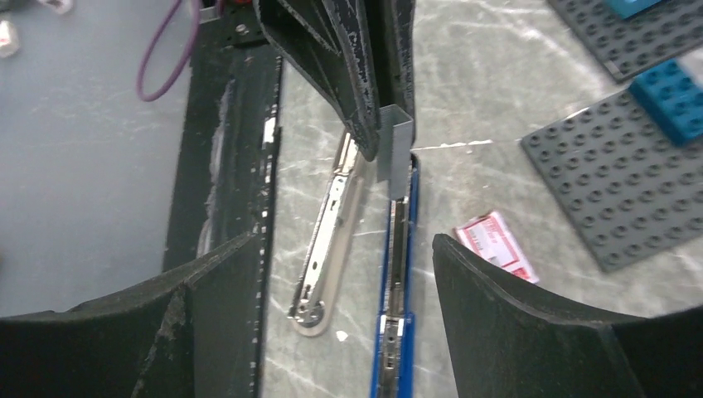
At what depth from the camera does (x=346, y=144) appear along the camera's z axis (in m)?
0.343

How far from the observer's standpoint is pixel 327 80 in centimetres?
14.8

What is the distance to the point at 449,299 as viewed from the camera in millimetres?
121

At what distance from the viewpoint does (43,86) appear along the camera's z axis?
51.6cm

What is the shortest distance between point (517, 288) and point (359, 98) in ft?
0.254

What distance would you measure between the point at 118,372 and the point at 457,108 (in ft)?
1.119

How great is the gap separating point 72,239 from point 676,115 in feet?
2.005

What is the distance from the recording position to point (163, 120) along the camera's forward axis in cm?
43.6

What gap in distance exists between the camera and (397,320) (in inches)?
11.22

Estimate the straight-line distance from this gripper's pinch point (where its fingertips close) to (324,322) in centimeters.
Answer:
19.7

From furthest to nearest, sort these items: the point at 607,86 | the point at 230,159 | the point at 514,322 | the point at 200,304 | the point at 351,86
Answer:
1. the point at 230,159
2. the point at 607,86
3. the point at 351,86
4. the point at 200,304
5. the point at 514,322

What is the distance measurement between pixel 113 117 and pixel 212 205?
0.212 m

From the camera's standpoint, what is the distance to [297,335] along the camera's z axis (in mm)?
327

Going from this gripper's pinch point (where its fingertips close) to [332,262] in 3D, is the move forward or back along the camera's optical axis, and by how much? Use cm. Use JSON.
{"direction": "forward", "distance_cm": 18.2}

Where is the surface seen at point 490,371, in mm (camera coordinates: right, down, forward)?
(31, 41, 84)

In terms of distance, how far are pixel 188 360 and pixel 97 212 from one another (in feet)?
1.402

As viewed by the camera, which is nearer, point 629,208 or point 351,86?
point 351,86

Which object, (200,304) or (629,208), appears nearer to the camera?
(200,304)

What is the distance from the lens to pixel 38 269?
1.382 ft

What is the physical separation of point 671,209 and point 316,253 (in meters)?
0.285

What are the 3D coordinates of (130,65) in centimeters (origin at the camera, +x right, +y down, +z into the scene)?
(-30.7, -17.8, 48.1)

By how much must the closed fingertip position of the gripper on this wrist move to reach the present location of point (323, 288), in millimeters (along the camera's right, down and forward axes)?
(-25, 64, 176)

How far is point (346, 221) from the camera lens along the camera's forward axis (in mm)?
338

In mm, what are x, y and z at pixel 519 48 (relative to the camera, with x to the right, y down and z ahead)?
(159, -147, 353)

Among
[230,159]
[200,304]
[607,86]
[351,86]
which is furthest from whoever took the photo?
[230,159]

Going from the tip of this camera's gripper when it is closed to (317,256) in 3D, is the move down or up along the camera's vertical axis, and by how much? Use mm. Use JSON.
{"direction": "down", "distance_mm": 34}

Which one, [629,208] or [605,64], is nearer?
[629,208]
